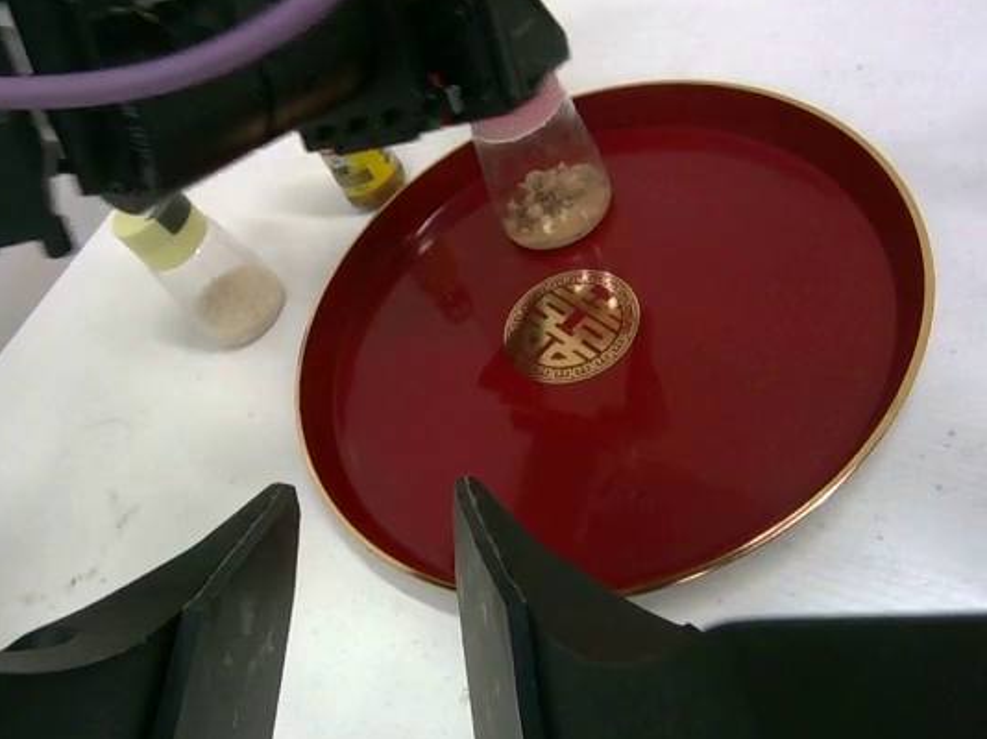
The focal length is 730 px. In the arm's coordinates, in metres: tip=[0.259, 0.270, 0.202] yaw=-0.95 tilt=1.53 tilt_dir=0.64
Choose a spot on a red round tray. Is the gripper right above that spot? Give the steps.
Red round tray: at (762, 248)
Spot straight below the gripper: (597, 702)
Error right in the picture ≈ 0.115 m
Error up in the picture ≈ 0.190 m
Picture right, in the arm's axes = (cos(yaw), sin(yaw)) = (cos(-0.95), sin(-0.95)) = (0.582, -0.813)
Picture up, in the arm's axes = (-sin(yaw), cos(yaw)) = (0.813, 0.582)
Move = error right · picture right + error up · picture up = 0.115 · (0.582, -0.813) + 0.190 · (0.813, 0.582) = (0.221, 0.017) m
New position = tip + move = (0.259, 0.270) + (0.221, 0.017) = (0.480, 0.287) m
Distance to move = √(0.221² + 0.017²) = 0.222 m
Lined up (within 0.02 m)? 0.222 ≥ 0.02, so no
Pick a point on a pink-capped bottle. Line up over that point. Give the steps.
Pink-capped bottle: at (546, 172)
Spot straight below the gripper: (597, 702)
Error right in the picture ≈ 0.032 m (as if seen from straight overhead; perspective puts the point's pixel left of the landing spot)
Error up in the picture ≈ 0.237 m
Picture right, in the arm's axes = (cos(yaw), sin(yaw)) = (cos(-0.95), sin(-0.95)) = (0.582, -0.813)
Picture up, in the arm's axes = (-sin(yaw), cos(yaw)) = (0.813, 0.582)
Move = error right · picture right + error up · picture up = 0.032 · (0.582, -0.813) + 0.237 · (0.813, 0.582) = (0.211, 0.112) m
New position = tip + move = (0.259, 0.270) + (0.211, 0.112) = (0.470, 0.382) m
Distance to move = √(0.211² + 0.112²) = 0.239 m
Lined up before moving (within 0.02 m)? 0.239 ≥ 0.02, so no
